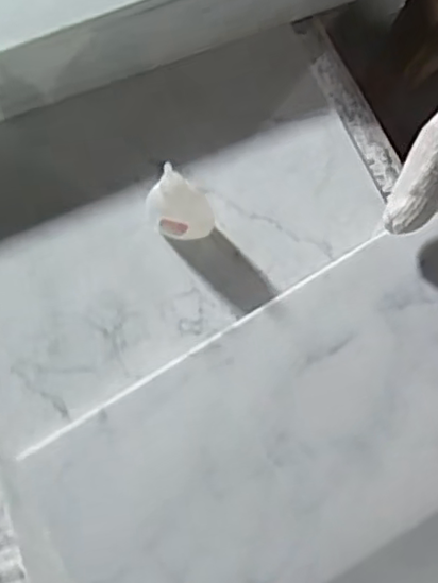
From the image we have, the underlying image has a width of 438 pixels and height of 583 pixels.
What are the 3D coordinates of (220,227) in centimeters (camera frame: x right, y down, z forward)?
(0.2, -4.6, 49.4)

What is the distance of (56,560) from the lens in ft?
1.46

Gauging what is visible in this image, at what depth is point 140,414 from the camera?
44.1 cm

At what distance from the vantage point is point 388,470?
0.42m

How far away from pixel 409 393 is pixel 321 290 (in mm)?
81

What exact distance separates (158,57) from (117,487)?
0.989 feet

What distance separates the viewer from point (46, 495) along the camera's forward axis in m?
0.45

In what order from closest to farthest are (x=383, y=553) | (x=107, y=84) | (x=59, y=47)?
(x=383, y=553) → (x=59, y=47) → (x=107, y=84)

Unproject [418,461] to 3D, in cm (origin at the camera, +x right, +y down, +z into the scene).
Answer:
(11.5, 9.6, 41.7)

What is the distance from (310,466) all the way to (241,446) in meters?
0.04

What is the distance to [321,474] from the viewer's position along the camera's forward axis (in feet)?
1.39

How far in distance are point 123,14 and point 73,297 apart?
195mm

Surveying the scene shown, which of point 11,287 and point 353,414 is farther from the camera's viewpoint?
point 11,287

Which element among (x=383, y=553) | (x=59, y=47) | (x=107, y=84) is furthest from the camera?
(x=107, y=84)

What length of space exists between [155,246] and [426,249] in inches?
7.12

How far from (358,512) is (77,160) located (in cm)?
32.0

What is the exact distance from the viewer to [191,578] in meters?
0.42

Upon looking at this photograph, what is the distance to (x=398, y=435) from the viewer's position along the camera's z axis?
1.381ft

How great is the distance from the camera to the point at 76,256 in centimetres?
49.2

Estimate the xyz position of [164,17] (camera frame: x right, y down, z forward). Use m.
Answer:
(-0.038, -0.192, 0.477)

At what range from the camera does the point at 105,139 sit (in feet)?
1.76

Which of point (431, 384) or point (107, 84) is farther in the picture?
point (107, 84)

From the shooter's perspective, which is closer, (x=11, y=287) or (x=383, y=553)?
(x=383, y=553)
